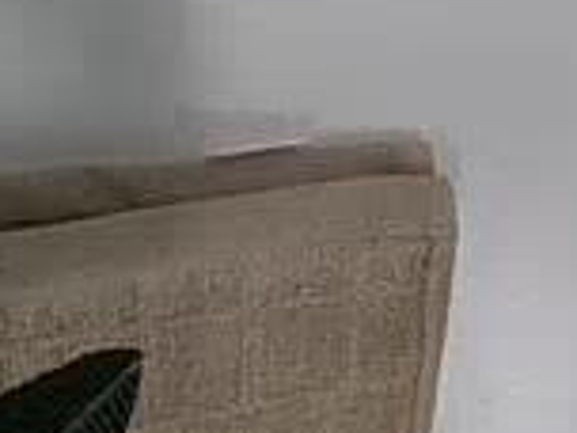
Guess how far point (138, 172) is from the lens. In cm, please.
Approx. 22.9 centimetres.
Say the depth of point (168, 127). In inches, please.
Approx. 9.0 inches.
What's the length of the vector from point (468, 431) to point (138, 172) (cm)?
Approx. 15.5 centimetres.
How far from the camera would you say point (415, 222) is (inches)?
Approx. 10.0 inches.
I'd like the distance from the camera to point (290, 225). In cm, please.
Approx. 24.1 centimetres.
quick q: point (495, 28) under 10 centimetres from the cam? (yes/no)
No.
